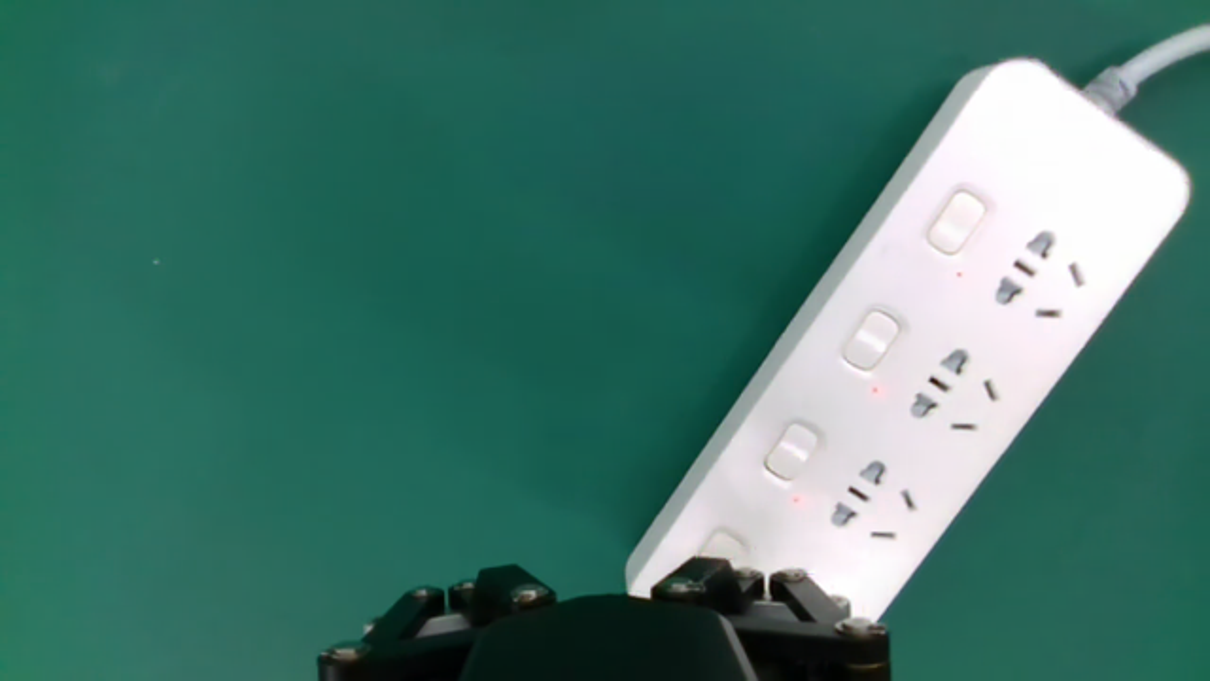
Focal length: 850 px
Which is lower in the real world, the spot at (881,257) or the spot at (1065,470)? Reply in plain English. The one that's lower is the spot at (1065,470).
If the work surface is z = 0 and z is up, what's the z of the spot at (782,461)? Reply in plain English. The spot at (782,461) is 2.6 cm above the work surface.
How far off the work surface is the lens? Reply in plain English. The lens's height over the work surface is 28.0 cm.
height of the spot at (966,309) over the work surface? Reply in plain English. The spot at (966,309) is 2.7 cm above the work surface.
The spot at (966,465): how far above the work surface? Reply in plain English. The spot at (966,465) is 2.6 cm above the work surface.
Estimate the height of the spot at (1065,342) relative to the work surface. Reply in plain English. Relative to the work surface, the height of the spot at (1065,342) is 2.6 cm.
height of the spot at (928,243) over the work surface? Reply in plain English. Relative to the work surface, the height of the spot at (928,243) is 2.7 cm.
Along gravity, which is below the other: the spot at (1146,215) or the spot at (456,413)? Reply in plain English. The one that's lower is the spot at (456,413).
